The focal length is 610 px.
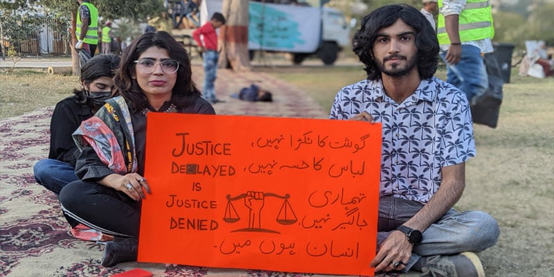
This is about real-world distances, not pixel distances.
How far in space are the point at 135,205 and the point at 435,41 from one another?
1.42 meters

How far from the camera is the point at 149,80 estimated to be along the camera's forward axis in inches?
99.1

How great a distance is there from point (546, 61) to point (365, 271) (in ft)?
9.01

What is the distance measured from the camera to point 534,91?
418cm

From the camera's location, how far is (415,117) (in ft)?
8.34

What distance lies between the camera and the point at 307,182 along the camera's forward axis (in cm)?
239

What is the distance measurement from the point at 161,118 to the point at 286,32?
11908 millimetres

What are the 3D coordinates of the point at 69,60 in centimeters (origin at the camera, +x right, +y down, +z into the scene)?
(-102, -38, 301)

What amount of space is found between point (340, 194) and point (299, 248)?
10.3 inches

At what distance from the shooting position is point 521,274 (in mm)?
3000

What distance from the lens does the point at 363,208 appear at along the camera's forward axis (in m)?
2.36

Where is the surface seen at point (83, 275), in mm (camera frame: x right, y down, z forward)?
(-730, 516, 2312)

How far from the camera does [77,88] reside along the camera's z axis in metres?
2.97

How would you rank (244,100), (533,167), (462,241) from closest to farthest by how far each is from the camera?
(462,241)
(533,167)
(244,100)

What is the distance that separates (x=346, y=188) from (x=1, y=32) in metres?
1.84

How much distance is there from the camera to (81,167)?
2.44m

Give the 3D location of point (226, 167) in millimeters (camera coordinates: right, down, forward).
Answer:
(-198, 114, 2422)

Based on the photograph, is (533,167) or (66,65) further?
(533,167)

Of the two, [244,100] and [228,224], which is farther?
[244,100]

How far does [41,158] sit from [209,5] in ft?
30.5

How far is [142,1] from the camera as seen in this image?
3.52 metres

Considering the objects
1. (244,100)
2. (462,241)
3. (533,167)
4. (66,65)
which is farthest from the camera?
(244,100)
